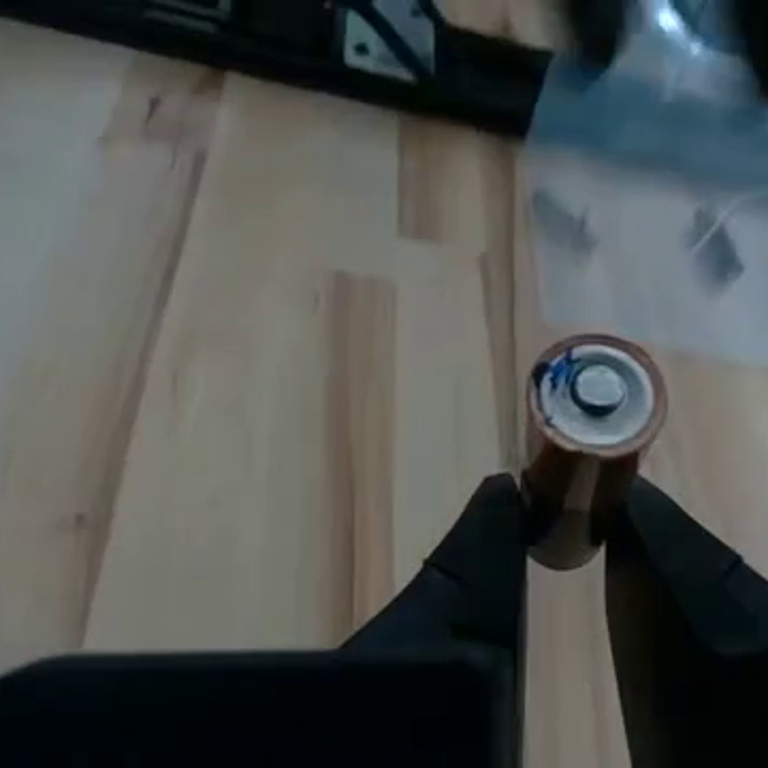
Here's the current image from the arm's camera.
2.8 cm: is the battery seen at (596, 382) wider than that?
No
